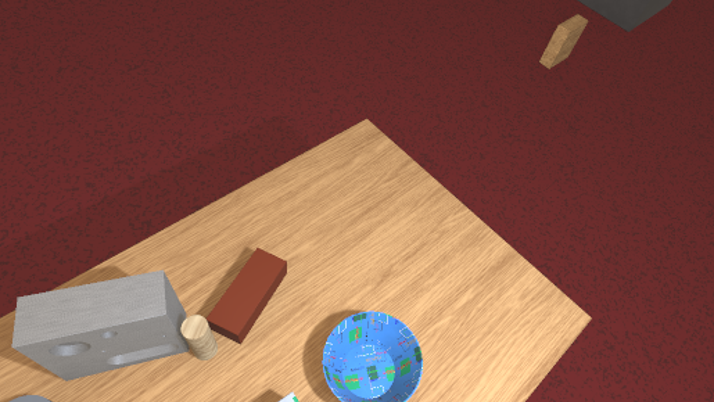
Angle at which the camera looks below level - 54 degrees
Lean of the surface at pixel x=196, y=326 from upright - 90 degrees
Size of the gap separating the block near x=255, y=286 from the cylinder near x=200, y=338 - 0.01 m
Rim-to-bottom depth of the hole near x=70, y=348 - 0.01 m
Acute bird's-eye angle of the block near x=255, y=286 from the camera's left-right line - 65 degrees
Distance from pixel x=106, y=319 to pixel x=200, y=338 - 0.10 m
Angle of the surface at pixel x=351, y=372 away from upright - 90 degrees
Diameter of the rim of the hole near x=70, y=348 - 0.04 m
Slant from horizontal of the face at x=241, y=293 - 0 degrees
